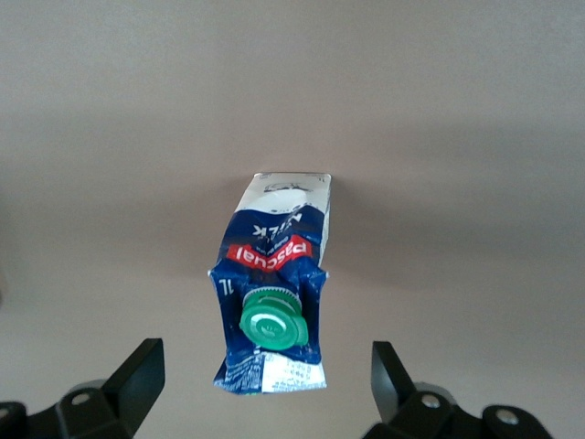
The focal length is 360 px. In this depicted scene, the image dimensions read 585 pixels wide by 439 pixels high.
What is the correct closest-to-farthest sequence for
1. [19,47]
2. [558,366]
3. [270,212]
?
[270,212] → [19,47] → [558,366]

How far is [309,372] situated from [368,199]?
0.200 meters

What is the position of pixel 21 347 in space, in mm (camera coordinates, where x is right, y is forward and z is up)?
(-363, 465, -167)

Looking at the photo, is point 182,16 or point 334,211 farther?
point 334,211

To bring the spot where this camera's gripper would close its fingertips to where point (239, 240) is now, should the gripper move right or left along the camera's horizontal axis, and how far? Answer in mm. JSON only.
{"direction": "left", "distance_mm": 21}

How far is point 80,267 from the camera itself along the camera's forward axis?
40.7 centimetres

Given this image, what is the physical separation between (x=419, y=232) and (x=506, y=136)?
11.6 centimetres

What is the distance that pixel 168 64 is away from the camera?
31.2cm

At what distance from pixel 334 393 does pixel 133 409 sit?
0.381 metres

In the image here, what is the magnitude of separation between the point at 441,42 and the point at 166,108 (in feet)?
0.808

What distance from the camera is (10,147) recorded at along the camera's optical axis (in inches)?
14.02

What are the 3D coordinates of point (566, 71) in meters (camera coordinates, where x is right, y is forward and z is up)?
(0.224, 0.289, 0.123)

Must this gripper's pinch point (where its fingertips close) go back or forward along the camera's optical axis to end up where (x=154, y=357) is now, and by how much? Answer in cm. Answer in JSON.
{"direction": "back", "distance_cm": 2.2}

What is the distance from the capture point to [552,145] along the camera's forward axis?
312 mm

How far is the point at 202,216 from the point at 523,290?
0.347 meters

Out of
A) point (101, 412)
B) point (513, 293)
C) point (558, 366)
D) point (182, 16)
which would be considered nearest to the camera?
point (101, 412)

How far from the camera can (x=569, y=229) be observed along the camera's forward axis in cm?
34.1

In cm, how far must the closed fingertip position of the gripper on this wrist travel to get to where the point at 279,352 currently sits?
2.3

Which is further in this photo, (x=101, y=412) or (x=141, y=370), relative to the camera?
(x=141, y=370)

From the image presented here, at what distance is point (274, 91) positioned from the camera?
12.38 inches

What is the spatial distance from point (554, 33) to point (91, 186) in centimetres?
44.1

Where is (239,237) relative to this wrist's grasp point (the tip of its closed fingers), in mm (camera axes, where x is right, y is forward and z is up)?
(-22, 48, 50)

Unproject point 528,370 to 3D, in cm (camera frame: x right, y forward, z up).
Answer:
(27.5, 41.2, -17.6)

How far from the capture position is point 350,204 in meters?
0.350

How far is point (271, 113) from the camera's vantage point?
1.057 ft

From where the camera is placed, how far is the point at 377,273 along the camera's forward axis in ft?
1.238

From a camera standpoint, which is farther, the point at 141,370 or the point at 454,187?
the point at 454,187
